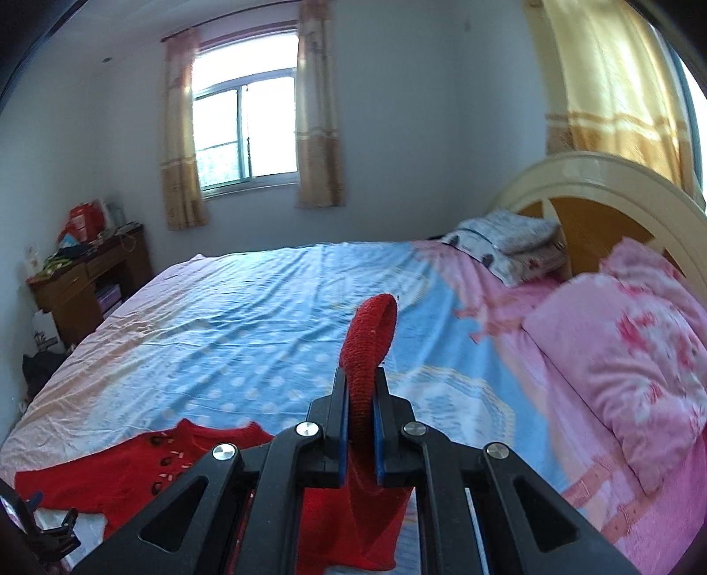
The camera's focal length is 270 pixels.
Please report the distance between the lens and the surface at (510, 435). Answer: 36.5 centimetres
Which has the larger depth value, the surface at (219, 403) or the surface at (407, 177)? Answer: The surface at (407, 177)
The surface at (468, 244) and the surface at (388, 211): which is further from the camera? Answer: The surface at (388, 211)
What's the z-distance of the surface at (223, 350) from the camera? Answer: 60.7 centimetres
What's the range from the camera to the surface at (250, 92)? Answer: 157.2 centimetres
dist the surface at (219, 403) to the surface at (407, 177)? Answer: 194.9 centimetres
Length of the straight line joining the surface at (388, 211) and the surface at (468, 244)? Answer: 98.4 centimetres
